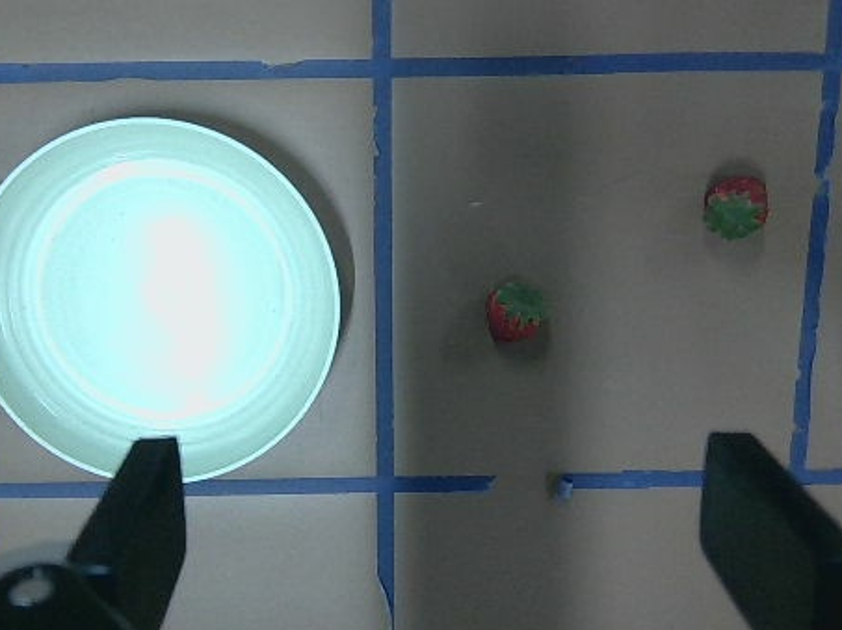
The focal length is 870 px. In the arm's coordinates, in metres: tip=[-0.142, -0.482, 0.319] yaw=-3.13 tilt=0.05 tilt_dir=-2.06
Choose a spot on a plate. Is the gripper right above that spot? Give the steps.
Plate: at (151, 288)
Spot straight below the gripper: (399, 226)
Error right in the picture ≈ -0.135 m
Error up in the picture ≈ -0.031 m
Picture right, in the arm's axes = (cos(yaw), sin(yaw)) = (cos(-3.13), sin(-3.13)) = (-1.000, -0.012)
Picture up, in the arm's axes = (-sin(yaw), cos(yaw)) = (0.012, -1.000)
Move = error right × picture right + error up × picture up = -0.135 × (-1.000, -0.012) + (-0.031) × (0.012, -1.000) = (0.135, 0.033) m
New position = tip + move = (-0.142, -0.482) + (0.135, 0.033) = (-0.007, -0.449) m
Length of the move = √(0.135² + 0.033²) = 0.139 m
Lined up (within 0.02 m)? 0.139 ≥ 0.02, so no
